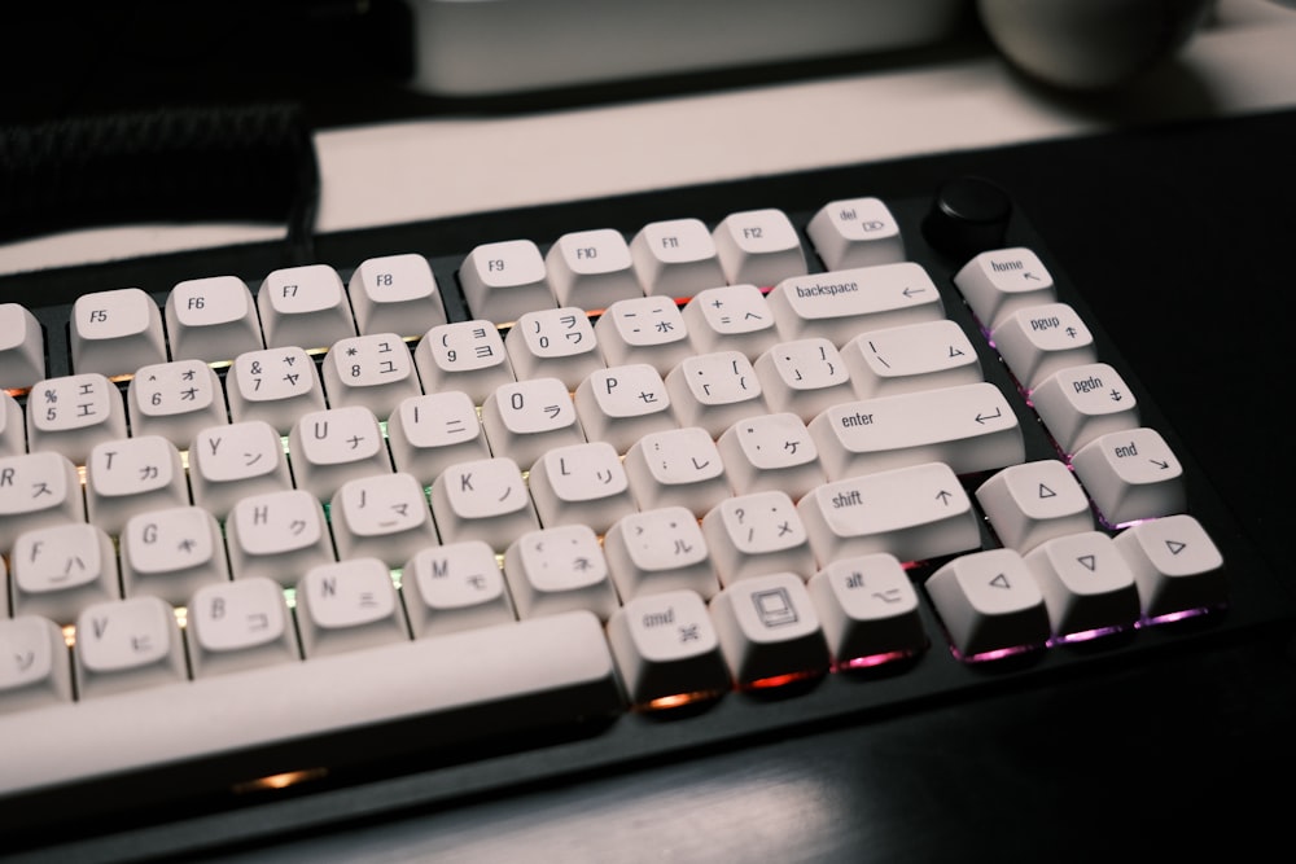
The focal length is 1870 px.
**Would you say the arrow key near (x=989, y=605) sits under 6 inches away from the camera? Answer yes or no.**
no

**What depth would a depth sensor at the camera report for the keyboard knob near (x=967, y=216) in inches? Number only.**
14.6

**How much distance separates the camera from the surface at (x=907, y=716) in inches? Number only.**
12.4

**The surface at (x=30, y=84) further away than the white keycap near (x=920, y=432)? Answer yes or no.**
yes

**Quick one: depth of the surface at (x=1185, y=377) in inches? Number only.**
14.5

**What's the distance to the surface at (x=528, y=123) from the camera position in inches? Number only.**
16.5

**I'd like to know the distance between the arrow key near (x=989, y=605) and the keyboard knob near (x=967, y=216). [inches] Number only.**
3.7

